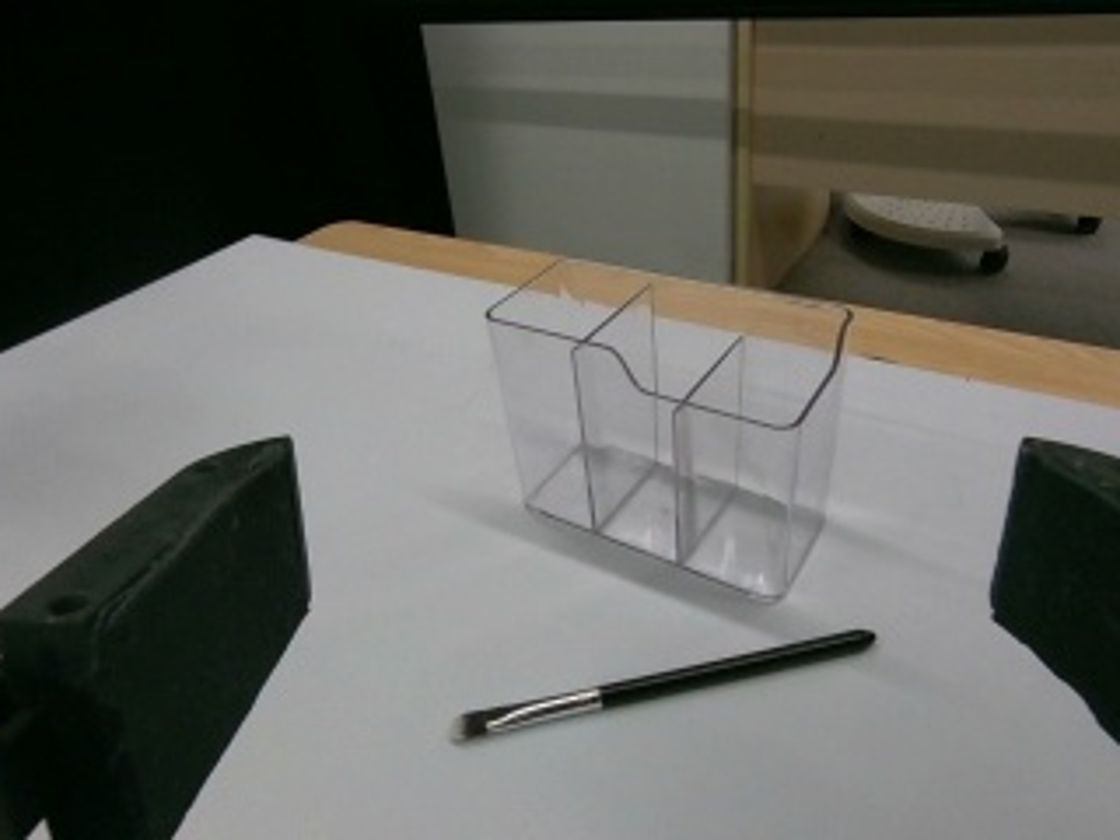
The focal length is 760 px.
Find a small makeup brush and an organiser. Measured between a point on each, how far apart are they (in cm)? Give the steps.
Small makeup brush: pixel (502, 719), depth ≈ 26.1 cm
Organiser: pixel (670, 411), depth ≈ 26.8 cm
Gap in the image plane ≈ 12.1 cm
Depth gap = 26.8 - 26.1 = 0.7 cm
Distance = sqrt(gap in the image plane^2 + depth gap^2) = sqrt(12.1^2 + 0.7^2) = 12.1 cm
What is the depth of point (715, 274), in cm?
163.2
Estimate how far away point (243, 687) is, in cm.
7.7
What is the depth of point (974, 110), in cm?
124.7
